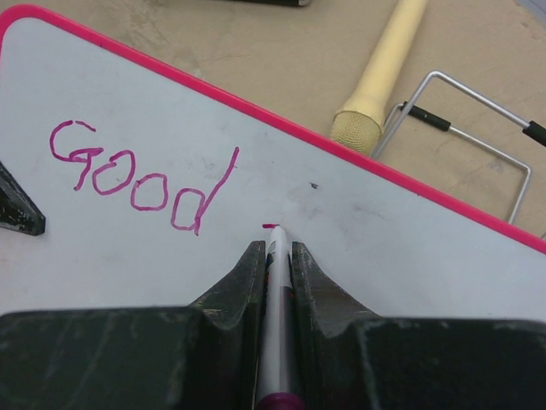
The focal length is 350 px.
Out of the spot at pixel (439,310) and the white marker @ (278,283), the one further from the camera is the spot at pixel (439,310).
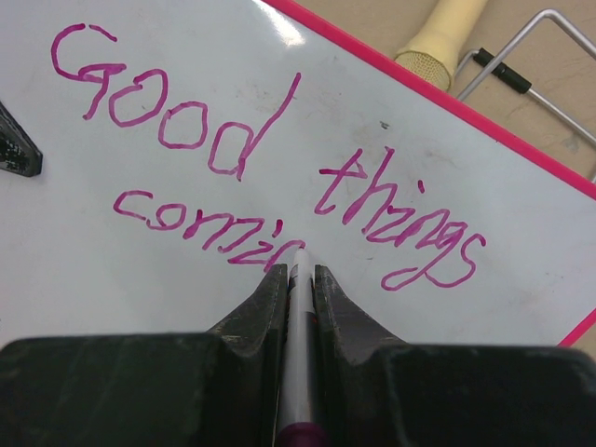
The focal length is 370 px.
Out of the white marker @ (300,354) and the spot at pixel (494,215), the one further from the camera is the spot at pixel (494,215).
